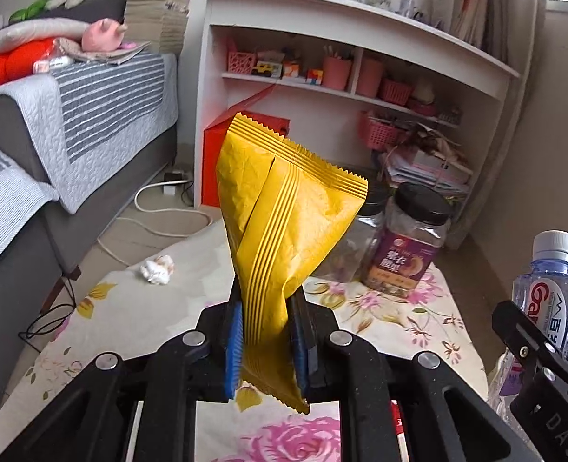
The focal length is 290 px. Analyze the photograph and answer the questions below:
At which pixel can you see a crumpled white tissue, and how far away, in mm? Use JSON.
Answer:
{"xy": [157, 270], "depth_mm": 391}

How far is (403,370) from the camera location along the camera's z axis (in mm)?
68

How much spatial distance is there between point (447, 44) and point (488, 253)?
29.15 inches

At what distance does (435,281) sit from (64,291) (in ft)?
2.863

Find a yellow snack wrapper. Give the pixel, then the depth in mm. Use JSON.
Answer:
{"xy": [282, 209], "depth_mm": 109}

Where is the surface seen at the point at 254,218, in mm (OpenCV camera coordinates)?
(-11, -5, 106)

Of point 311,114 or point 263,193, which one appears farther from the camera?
point 311,114

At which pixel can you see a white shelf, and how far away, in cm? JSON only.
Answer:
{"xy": [357, 60], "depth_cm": 86.7}

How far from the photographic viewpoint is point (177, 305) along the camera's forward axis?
0.367 m

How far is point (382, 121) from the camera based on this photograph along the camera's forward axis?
104.3cm

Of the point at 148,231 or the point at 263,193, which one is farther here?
the point at 148,231

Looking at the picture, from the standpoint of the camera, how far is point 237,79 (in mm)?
1005

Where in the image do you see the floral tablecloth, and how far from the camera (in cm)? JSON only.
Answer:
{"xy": [161, 325], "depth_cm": 33.5}

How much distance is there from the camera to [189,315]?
0.359 metres

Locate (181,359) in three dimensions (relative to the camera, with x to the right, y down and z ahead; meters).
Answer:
(-0.025, 0.033, 0.065)

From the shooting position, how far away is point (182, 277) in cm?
42.8

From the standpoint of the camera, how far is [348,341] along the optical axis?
0.074m

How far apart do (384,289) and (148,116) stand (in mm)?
862

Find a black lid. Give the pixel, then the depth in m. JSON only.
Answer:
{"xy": [422, 204], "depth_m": 0.371}

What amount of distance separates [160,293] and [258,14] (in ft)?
2.321

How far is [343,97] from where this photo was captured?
110.7 cm

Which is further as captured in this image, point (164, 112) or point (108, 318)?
point (164, 112)

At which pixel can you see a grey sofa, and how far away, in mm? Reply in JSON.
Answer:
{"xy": [41, 148], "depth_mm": 394}
